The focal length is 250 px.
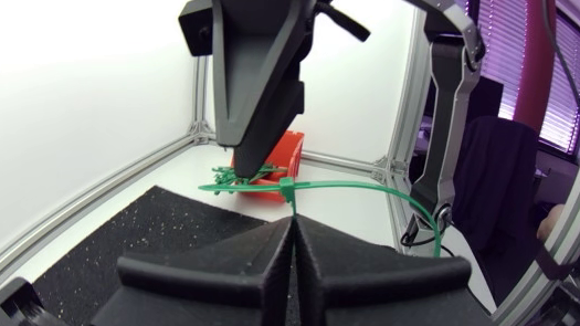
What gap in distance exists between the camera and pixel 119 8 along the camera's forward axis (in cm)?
41.7

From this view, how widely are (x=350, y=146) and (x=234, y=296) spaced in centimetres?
81.1

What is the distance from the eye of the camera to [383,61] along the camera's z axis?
2.266 feet

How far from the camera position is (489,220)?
802mm

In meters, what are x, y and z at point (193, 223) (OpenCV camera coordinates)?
(-0.196, 0.125, 0.475)

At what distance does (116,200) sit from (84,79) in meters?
0.30

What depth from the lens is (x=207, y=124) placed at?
0.91m

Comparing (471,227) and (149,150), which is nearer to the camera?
(149,150)

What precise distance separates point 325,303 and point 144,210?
0.56 meters

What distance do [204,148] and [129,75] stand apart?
15.43 inches

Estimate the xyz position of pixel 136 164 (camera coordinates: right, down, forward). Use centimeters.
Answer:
(-43.6, 0.7, 61.8)

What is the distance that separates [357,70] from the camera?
721 mm

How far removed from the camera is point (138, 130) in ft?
2.06

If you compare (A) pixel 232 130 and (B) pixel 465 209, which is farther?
(B) pixel 465 209

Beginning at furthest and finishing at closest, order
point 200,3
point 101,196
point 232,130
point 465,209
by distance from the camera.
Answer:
point 465,209
point 101,196
point 200,3
point 232,130

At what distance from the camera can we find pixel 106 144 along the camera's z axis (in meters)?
0.52

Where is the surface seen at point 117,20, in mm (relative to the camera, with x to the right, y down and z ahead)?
(-422, -341, 429)

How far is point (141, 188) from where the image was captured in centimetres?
57.6

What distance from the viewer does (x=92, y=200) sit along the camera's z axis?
45.4 cm

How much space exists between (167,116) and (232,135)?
0.75m

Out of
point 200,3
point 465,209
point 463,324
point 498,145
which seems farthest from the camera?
point 465,209

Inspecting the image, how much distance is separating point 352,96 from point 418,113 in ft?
0.70

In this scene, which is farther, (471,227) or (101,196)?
(471,227)
